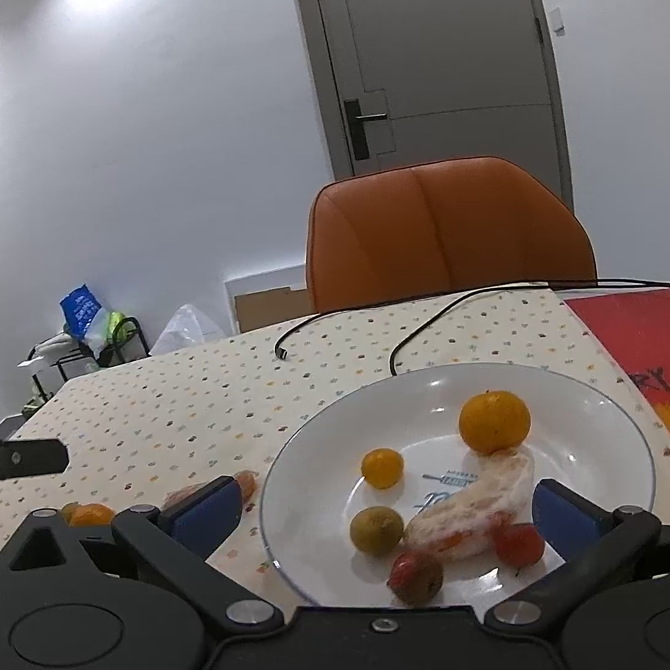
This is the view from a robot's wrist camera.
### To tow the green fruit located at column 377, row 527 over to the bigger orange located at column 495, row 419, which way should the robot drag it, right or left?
right

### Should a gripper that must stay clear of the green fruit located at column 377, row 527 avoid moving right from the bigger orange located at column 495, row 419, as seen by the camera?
no

